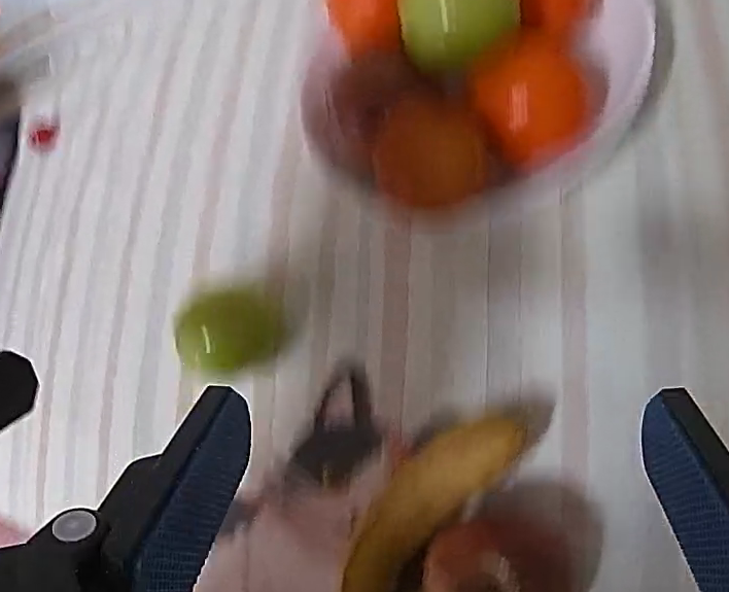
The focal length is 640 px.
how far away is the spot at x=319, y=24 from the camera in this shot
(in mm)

430 mm

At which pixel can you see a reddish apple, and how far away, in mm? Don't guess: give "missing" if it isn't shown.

x=495, y=579, 241 mm

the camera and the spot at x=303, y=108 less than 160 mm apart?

no

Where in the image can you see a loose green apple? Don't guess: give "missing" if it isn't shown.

x=230, y=331

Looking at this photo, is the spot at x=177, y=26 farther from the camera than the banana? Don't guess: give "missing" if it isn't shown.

yes

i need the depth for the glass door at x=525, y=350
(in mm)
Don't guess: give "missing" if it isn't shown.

missing

